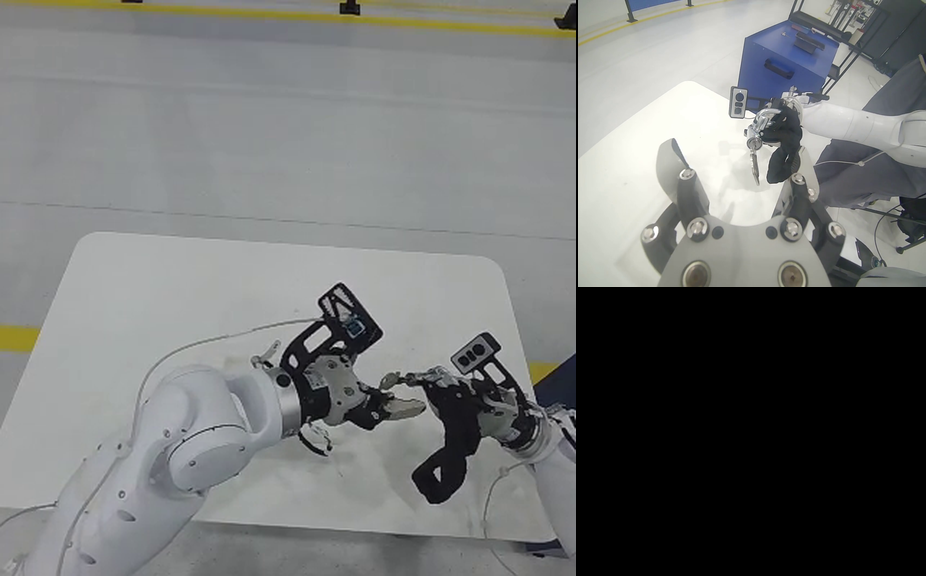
Is the separation between pixel column 873, row 88 and the camera under 70 inches? Return JSON. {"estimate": false}
Is the separation between the white table at pixel column 632, row 152 and the camera under 40 inches? Return JSON. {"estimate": true}
Is the separation between pixel column 634, row 110 and the camera under 70 inches? Return JSON. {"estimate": true}
Is the separation between pixel column 685, row 138 and the camera under 40 inches? Return JSON. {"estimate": true}
Is the separation between pixel column 719, row 33 and the camera under 200 inches? Return JSON. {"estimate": true}
